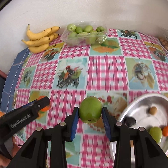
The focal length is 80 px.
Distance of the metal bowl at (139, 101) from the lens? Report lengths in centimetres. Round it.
15cm.
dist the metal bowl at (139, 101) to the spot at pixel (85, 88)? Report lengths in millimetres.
152mm.
